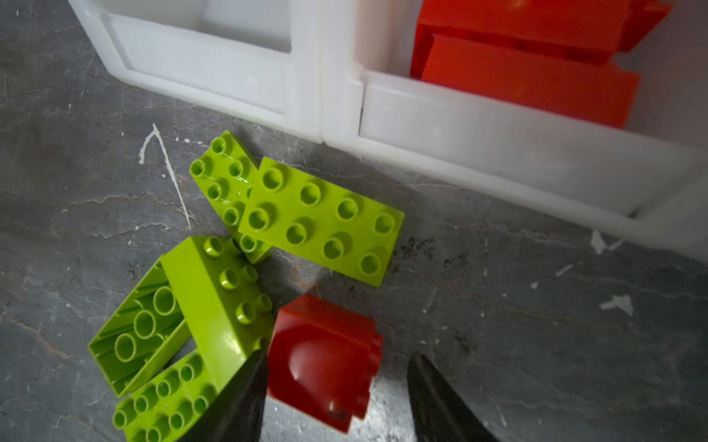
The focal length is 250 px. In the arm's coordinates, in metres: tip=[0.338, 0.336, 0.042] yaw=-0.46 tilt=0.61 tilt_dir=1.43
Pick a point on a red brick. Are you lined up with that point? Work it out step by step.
Red brick: pixel (326, 359)
Where the gripper would land if lowered vertically: (337, 362)
Error right in the picture ≈ -0.004 m
Error up in the picture ≈ 0.001 m
Picture right, in the arm's axes = (cos(yaw), sin(yaw)) = (cos(-0.46), sin(-0.46)) = (0.896, -0.444)
Picture up, in the arm's axes = (-sin(yaw), cos(yaw)) = (0.444, 0.896)
Move = error right × picture right + error up × picture up = -0.004 × (0.896, -0.444) + 0.001 × (0.444, 0.896) = (-0.003, 0.003) m
Goal = tip + move = (0.338, 0.336) + (-0.003, 0.003) = (0.335, 0.339) m
Length of the move = √((-0.003)² + 0.003²) = 0.004 m
Lined up (within 0.02 m)? 0.004 < 0.02, so yes
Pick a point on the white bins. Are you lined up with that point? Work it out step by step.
White bins: pixel (306, 95)
Where the gripper would land if lowered vertically: (337, 362)
Error right in the picture ≈ -0.008 m
Error up in the picture ≈ 0.092 m
Picture right, in the arm's axes = (cos(yaw), sin(yaw)) = (cos(-0.46), sin(-0.46)) = (0.896, -0.444)
Picture up, in the arm's axes = (-sin(yaw), cos(yaw)) = (0.444, 0.896)
Move = error right × picture right + error up × picture up = -0.008 × (0.896, -0.444) + 0.092 × (0.444, 0.896) = (0.034, 0.086) m
Goal = tip + move = (0.338, 0.336) + (0.034, 0.086) = (0.372, 0.422) m
Length of the move = √(0.034² + 0.086²) = 0.092 m
Lined up (within 0.02 m)? 0.092 ≥ 0.02, so no
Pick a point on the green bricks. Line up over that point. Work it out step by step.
Green bricks: pixel (322, 217)
Where the gripper would land if lowered vertically: (337, 362)
Error right in the picture ≈ -0.007 m
Error up in the picture ≈ 0.052 m
Picture right, in the arm's axes = (cos(yaw), sin(yaw)) = (cos(-0.46), sin(-0.46)) = (0.896, -0.444)
Picture up, in the arm's axes = (-sin(yaw), cos(yaw)) = (0.444, 0.896)
Move = error right × picture right + error up × picture up = -0.007 × (0.896, -0.444) + 0.052 × (0.444, 0.896) = (0.017, 0.050) m
Goal = tip + move = (0.338, 0.336) + (0.017, 0.050) = (0.355, 0.386) m
Length of the move = √(0.017² + 0.050²) = 0.053 m
Lined up before moving (within 0.02 m)? 0.053 ≥ 0.02, so no
